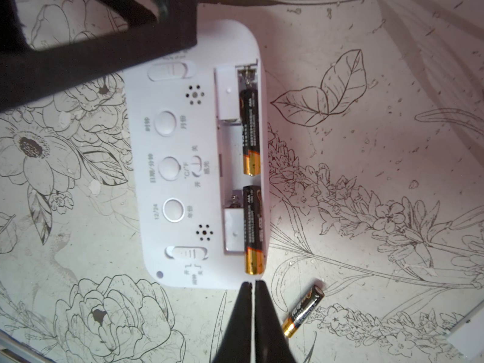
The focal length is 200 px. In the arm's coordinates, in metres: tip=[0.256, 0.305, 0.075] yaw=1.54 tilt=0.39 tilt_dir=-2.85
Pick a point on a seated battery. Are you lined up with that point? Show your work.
Seated battery: at (253, 232)
Spot straight below the gripper: (257, 272)
Gap right in the image ≈ -0.003 m
Gap up in the image ≈ 0.021 m
Image right, in the arm's axes = (cos(yaw), sin(yaw)) = (cos(1.54), sin(1.54)) = (0.031, 1.000)
Image up, in the arm's axes = (-sin(yaw), cos(yaw)) = (-1.000, 0.031)
Move = gap right · image right + gap up · image up = -0.003 · (0.031, 1.000) + 0.021 · (-1.000, 0.031) = (-0.021, -0.002) m
New position = tip + move = (0.256, 0.305) + (-0.021, -0.002) = (0.235, 0.303) m
Distance to move = √((-0.021)² + (-0.002)²) = 0.021 m
Lined up (within 0.02 m)? 0.021 ≥ 0.02, so no
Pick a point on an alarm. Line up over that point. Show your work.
Alarm: at (186, 150)
Spot straight below the gripper: (257, 272)
Gap right in the image ≈ -0.039 m
Gap up in the image ≈ 0.063 m
Image right, in the arm's axes = (cos(yaw), sin(yaw)) = (cos(1.54), sin(1.54)) = (0.031, 1.000)
Image up, in the arm's axes = (-sin(yaw), cos(yaw)) = (-1.000, 0.031)
Move = gap right · image right + gap up · image up = -0.039 · (0.031, 1.000) + 0.063 · (-1.000, 0.031) = (-0.064, -0.037) m
New position = tip + move = (0.256, 0.305) + (-0.064, -0.037) = (0.192, 0.268) m
Distance to move = √((-0.064)² + (-0.037)²) = 0.074 m
Lined up already (within 0.02 m)? 0.074 ≥ 0.02, so no
